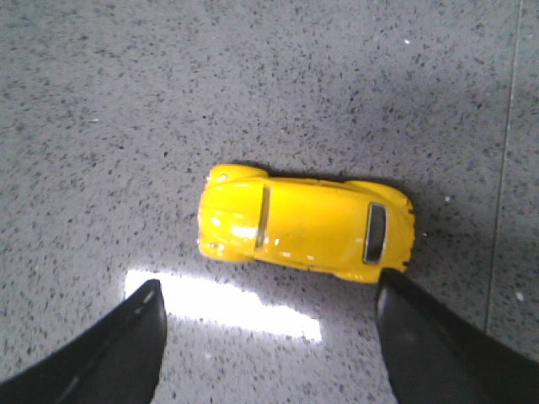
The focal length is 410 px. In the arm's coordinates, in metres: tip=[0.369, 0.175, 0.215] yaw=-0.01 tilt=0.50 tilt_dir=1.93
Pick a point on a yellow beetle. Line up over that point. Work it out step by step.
Yellow beetle: at (349, 229)
Going straight down, the gripper lands at: (314, 274)
Gap right in the picture ≈ 0.020 m
Gap up in the picture ≈ 0.021 m
Picture right, in the arm's axes = (cos(yaw), sin(yaw)) = (cos(-0.01), sin(-0.01)) = (1.000, -0.010)
Picture up, in the arm's axes = (-sin(yaw), cos(yaw)) = (0.010, 1.000)
Move = gap right × picture right + gap up × picture up = 0.020 × (1.000, -0.010) + 0.021 × (0.010, 1.000) = (0.020, 0.021) m
New position = tip + move = (0.369, 0.175) + (0.020, 0.021) = (0.389, 0.196) m
Length of the move = √(0.020² + 0.021²) = 0.029 m
Lined up before moving (within 0.02 m)? 0.029 ≥ 0.02, so no
